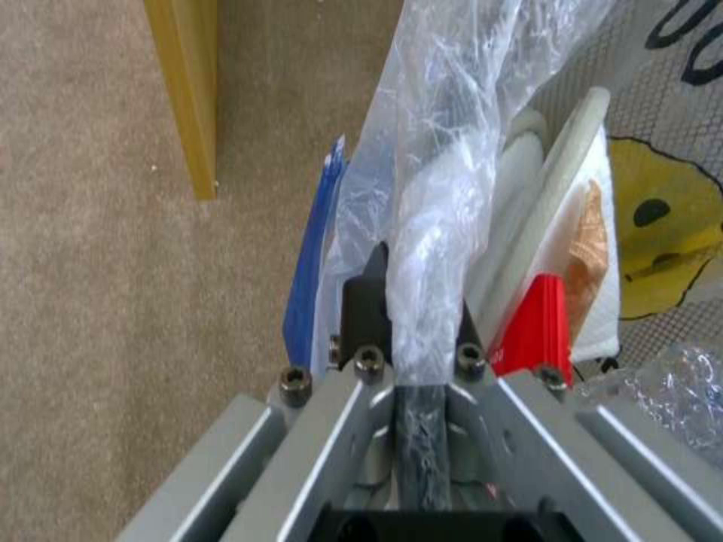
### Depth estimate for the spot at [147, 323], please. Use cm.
43.8 cm

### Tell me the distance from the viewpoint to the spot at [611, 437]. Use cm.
7.7 cm

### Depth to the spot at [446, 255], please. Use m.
0.102 m

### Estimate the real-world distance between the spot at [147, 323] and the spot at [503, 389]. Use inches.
18.0 in

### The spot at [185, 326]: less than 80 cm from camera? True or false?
true

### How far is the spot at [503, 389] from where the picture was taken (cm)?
8.6 cm

